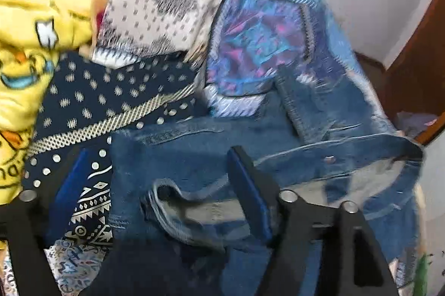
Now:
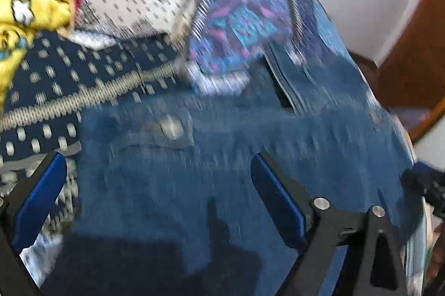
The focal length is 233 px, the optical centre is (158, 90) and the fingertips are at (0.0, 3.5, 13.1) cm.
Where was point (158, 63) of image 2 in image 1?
[179, 85]
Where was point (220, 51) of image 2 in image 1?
[236, 71]
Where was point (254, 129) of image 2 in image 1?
[267, 152]
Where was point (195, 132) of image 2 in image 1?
[213, 154]
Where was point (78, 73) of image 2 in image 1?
[105, 97]
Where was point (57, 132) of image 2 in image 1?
[90, 156]
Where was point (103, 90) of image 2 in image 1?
[130, 114]
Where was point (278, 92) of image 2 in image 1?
[287, 118]
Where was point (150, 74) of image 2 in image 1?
[172, 96]
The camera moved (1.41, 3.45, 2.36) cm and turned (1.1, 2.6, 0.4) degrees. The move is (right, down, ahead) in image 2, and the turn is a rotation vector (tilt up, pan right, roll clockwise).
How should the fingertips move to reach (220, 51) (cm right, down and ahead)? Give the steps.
Match in image 1: (236, 71)
Lens distortion: small
Without the rotation = (236, 71) rotated by (-1.1, -2.6, -0.4) degrees = (224, 75)
Disparity in y = 75 - 51 = 24 px
Pixels from centre = 75 - 90 = -15 px
Depth = (focal length * move down - pixels from centre * move ahead) / disparity = (233 * 3.45 - (-15) * 2.36) / 24 = (803.85 - (-35.4)) / 24 = 839.25 / 24 = 35.0 cm
Right of the camera ~ 9.7 cm
Down from the camera ~ -6.1 cm
From the fingertips = (right, down, depth) - fingertips = (9.7, -6.1, 35.0) - (0.0, 3.5, 13.1) = (9.7, -9.6, 21.9) cm
Between the fingers? no
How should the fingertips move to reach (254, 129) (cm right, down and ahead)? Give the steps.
Match in image 1: (267, 152)
Lens distortion: too large to triangulate
Estimated depth ~ 21.0 cm
Right of the camera ~ 9.3 cm
Down from the camera ~ 3.7 cm
From the fingertips = (right, down, depth) - fingertips = (9.3, 3.7, 21.0) - (0.0, 3.5, 13.1) = (9.3, 0.2, 7.9) cm
Between the fingers? no
